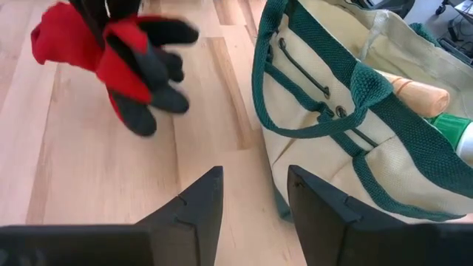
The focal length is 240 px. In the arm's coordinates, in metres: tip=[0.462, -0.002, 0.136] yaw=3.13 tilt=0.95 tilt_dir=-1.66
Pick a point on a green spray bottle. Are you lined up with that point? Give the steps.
Green spray bottle: at (462, 140)
Going straight down, the gripper lands at: (228, 236)
Gap right in the picture: about 0.131 m
Gap up in the picture: about 0.033 m
Picture right, in the arm's axes = (cos(yaw), sin(yaw)) = (cos(3.13), sin(3.13)) = (-1.000, 0.012)
Picture up, in the arm's axes = (-sin(yaw), cos(yaw)) = (-0.012, -1.000)
Move = gap right * picture right + gap up * picture up = 0.131 * (-1.000, 0.012) + 0.033 * (-0.012, -1.000) = (-0.131, -0.031) m
Goal = tip + move = (0.462, -0.002) + (-0.131, -0.031) = (0.331, -0.033) m
Length of the move = sqrt((-0.131)^2 + (-0.031)^2) = 0.135 m
Lined up (within 0.02 m)? 0.135 >= 0.02, so no
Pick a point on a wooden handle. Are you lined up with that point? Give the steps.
Wooden handle: at (417, 91)
Going straight down, the gripper lands at: (228, 236)
Gap right in the picture: about 0.091 m
Gap up in the picture: about 0.049 m
Picture right, in the arm's axes = (cos(yaw), sin(yaw)) = (cos(3.13), sin(3.13)) = (-1.000, 0.012)
Picture up, in the arm's axes = (-sin(yaw), cos(yaw)) = (-0.012, -1.000)
Move = gap right * picture right + gap up * picture up = 0.091 * (-1.000, 0.012) + 0.049 * (-0.012, -1.000) = (-0.092, -0.048) m
Goal = tip + move = (0.462, -0.002) + (-0.092, -0.048) = (0.370, -0.050) m
Length of the move = sqrt((-0.092)^2 + (-0.048)^2) = 0.104 m
Lined up (within 0.02 m)? 0.104 >= 0.02, so no
